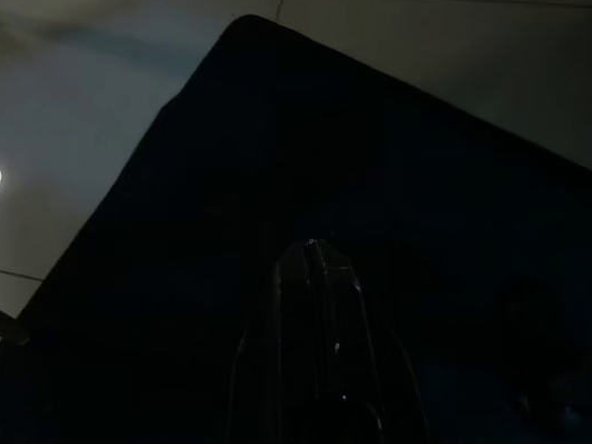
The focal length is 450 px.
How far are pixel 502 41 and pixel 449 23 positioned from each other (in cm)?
9.6

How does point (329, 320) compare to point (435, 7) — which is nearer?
point (329, 320)

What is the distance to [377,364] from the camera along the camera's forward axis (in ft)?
0.236

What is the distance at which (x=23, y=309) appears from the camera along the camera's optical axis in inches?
24.98

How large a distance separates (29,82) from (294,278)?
853 millimetres

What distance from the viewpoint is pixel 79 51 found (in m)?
0.757

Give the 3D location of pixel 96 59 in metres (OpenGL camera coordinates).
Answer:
(-0.349, 0.285, -0.751)

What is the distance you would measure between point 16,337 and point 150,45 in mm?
506

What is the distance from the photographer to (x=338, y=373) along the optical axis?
0.226 ft

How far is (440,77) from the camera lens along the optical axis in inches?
29.09

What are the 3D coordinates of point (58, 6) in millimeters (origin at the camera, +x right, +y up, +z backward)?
(-437, 397, -779)

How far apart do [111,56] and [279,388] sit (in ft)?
2.675

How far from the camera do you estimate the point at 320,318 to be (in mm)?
77

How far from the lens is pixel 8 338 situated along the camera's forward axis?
587mm

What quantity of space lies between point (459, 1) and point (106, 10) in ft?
2.058

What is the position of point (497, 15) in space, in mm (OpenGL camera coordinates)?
(353, 362, -773)

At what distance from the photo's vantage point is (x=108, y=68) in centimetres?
74.6

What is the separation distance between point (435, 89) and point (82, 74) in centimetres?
60.0

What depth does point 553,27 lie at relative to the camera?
0.775 m
